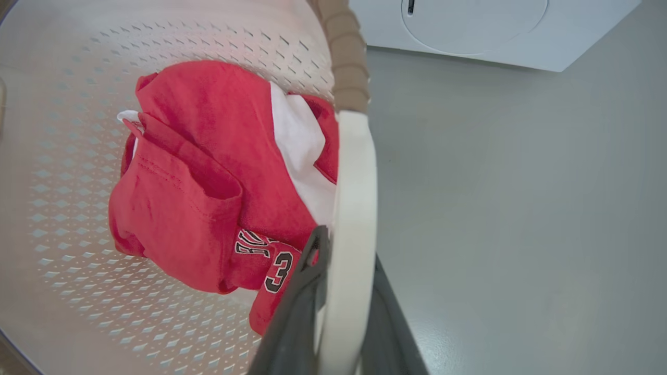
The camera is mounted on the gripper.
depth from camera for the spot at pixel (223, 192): 162 mm.
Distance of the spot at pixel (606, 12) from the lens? 145 mm.
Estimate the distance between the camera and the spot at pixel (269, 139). 155 mm.
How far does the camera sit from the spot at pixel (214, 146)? 168 mm.
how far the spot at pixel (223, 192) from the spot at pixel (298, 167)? 52 mm.
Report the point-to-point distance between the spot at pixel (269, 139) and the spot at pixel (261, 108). 20 mm.
